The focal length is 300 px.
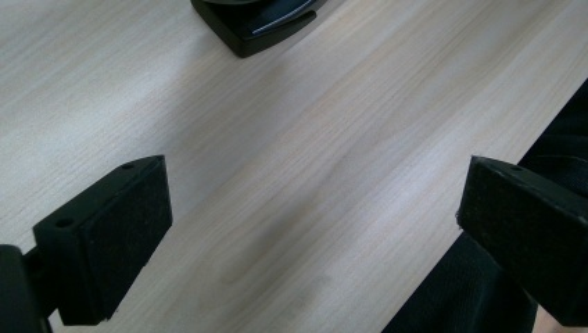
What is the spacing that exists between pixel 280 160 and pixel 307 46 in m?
0.07

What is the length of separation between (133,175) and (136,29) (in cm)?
11.5

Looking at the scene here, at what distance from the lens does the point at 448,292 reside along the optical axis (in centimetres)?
15.9

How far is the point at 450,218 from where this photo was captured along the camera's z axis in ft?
0.54

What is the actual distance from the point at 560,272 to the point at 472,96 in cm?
14.2

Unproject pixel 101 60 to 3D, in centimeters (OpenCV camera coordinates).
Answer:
(-9.6, -5.3, 14.8)

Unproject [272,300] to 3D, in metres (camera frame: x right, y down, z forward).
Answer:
(-0.010, 0.063, 0.142)

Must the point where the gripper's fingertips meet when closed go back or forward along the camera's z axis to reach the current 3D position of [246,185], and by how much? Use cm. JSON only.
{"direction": "forward", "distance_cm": 3.8}

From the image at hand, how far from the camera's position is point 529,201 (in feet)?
0.23

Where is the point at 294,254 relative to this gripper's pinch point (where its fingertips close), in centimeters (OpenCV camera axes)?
(-1.0, 4.1, 3.6)

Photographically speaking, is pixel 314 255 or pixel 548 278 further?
pixel 314 255

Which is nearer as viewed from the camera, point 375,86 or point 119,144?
point 119,144

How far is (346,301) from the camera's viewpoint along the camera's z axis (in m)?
0.15

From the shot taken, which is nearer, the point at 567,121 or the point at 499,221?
the point at 499,221

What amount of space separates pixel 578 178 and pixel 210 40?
0.23 metres

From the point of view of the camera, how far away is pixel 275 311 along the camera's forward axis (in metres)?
0.14

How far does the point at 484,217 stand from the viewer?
86mm

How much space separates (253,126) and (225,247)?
6.1cm

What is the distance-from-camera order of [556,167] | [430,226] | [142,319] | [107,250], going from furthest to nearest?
[556,167]
[430,226]
[142,319]
[107,250]

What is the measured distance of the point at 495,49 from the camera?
19.0 centimetres

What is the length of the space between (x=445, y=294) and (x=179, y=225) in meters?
0.14

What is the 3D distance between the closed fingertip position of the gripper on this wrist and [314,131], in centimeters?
5.3

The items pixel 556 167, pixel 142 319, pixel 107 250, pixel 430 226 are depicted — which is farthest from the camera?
pixel 556 167

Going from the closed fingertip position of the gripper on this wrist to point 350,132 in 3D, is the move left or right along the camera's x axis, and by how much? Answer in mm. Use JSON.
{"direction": "right", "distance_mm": 21}

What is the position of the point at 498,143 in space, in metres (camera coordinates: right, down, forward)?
(0.122, -0.014, 0.178)

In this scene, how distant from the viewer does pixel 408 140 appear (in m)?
0.17

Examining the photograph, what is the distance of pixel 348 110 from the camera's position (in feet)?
0.54
